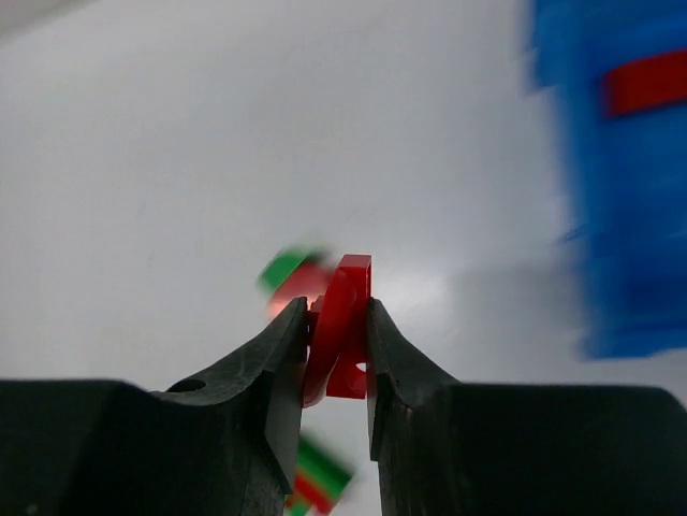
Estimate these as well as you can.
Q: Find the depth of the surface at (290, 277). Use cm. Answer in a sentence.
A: From where the picture was taken, the surface at (290, 277) is about 35.1 cm away.
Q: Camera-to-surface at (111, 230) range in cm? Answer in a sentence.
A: In this image, the depth of the surface at (111, 230) is roughly 45.9 cm.
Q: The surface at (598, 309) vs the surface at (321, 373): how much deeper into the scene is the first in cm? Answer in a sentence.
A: The range offset of the surface at (598, 309) beyond the surface at (321, 373) is 16.4 cm.
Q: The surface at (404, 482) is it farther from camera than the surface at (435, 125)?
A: No.
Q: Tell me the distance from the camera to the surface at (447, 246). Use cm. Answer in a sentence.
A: The surface at (447, 246) appears at a camera distance of 34.0 cm.
